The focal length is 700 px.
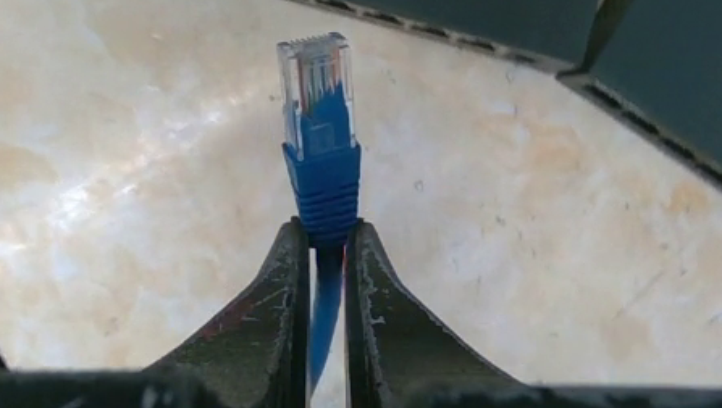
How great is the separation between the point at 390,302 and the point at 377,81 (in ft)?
0.42

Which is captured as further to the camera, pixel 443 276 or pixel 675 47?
pixel 443 276

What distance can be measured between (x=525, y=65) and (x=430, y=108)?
0.03 meters

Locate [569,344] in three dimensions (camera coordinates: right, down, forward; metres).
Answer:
(0.067, 0.045, 0.231)

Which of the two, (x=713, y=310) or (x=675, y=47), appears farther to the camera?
(x=713, y=310)

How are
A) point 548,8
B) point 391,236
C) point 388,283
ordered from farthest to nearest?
point 391,236 → point 548,8 → point 388,283

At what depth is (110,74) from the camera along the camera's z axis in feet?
0.67

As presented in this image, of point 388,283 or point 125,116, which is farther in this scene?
point 125,116

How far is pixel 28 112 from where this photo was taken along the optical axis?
203mm

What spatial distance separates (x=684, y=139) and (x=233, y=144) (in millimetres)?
133

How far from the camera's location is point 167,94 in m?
0.21

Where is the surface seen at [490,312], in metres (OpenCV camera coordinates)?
(0.041, 0.034, 0.227)

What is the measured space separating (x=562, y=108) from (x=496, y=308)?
0.07 meters

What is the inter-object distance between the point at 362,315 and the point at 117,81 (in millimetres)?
142

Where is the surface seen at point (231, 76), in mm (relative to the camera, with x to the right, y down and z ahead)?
(-39, -39, 210)

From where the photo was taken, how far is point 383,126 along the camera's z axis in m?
0.22

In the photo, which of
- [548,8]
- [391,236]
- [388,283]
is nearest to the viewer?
[388,283]

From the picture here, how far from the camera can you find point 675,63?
20.0 centimetres

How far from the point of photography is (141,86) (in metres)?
0.21

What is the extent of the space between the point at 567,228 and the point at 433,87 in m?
0.06

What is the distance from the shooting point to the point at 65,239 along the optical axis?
0.21 metres

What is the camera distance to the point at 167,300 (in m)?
0.21

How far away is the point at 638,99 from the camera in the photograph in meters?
0.20
